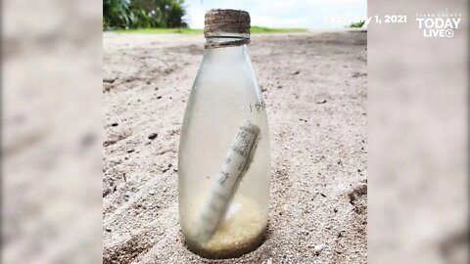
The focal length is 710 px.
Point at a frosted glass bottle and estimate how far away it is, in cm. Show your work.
Location: (225, 151)
Edge pixels: (221, 256), (227, 10)
Apparent span = √((227 - 221)² + (256 - 10)²) = 246 px
Physical span ≈ 19.0 cm
Depth = focal length × physical span / apparent span = 710 × 19.0 / 246 = 54.8 cm
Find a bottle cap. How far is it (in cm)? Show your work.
Location: (226, 22)
Edge pixels: (204, 22), (249, 23)
Apparent span = √((249 - 204)² + (23 - 22)²) = 45 px
Physical span ≈ 3.3 cm
Depth = focal length × physical span / apparent span = 710 × 3.3 / 45 = 52.1 cm
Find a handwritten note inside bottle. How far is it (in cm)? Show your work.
Location: (227, 180)
Edge pixels: (200, 241), (253, 124)
Apparent span = √((253 - 200)² + (241 - 124)²) = 128 px
Physical span ≈ 9.8 cm
Depth = focal length × physical span / apparent span = 710 × 9.8 / 128 = 54.4 cm
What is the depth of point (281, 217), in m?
0.595
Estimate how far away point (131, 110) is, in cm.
71.7
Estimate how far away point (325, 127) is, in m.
0.701
